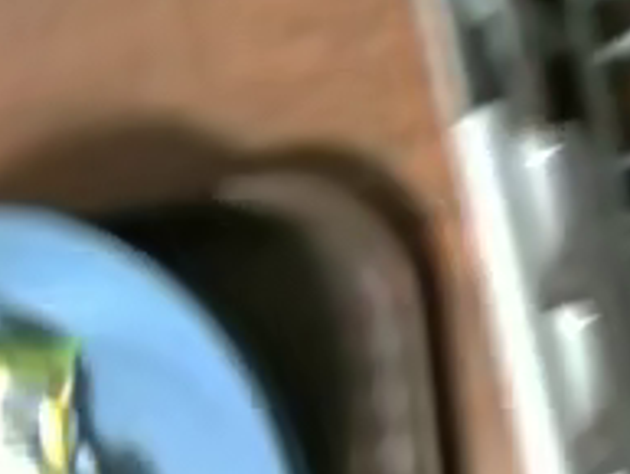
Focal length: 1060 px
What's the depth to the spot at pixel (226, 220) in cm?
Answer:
36
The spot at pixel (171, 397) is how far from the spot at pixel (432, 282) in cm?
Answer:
10
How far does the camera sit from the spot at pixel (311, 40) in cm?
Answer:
35
